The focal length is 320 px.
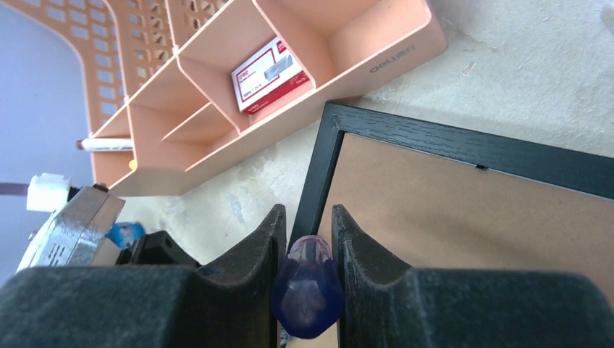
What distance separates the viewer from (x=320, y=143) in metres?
0.23

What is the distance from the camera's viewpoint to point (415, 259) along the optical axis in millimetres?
198

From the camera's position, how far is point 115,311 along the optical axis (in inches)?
1.24

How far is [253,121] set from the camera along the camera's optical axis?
10.58 inches

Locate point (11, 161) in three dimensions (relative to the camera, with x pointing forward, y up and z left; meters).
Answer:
(0.430, 0.025, 0.417)

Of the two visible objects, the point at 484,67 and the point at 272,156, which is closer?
the point at 484,67

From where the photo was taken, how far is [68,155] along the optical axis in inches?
18.60

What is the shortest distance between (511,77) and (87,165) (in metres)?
0.57

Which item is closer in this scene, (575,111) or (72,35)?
(575,111)

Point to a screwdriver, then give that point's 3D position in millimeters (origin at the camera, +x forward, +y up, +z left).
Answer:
[308, 293], at (94, -34, 1)

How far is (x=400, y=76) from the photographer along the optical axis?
22.5 centimetres

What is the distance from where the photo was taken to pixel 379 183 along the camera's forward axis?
213 mm

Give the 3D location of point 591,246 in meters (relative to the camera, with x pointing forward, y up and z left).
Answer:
(0.152, -0.033, -0.136)

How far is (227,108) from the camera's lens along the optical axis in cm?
25.5

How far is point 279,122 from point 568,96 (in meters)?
0.18

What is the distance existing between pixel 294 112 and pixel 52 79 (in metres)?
0.39

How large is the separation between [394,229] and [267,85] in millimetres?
142

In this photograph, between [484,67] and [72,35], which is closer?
[484,67]
